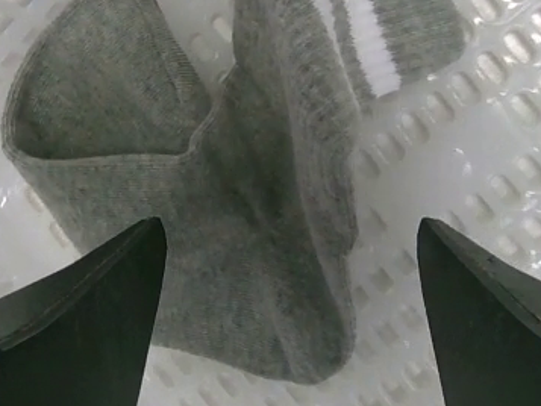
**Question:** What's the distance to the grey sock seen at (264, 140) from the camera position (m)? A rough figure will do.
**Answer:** 0.18

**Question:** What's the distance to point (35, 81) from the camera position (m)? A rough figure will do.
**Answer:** 0.19

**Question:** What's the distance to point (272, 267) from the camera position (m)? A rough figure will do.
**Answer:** 0.18

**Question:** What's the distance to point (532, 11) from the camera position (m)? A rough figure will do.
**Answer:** 0.16

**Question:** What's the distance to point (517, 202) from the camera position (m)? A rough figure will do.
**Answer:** 0.17

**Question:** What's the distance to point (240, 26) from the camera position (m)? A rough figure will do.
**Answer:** 0.17

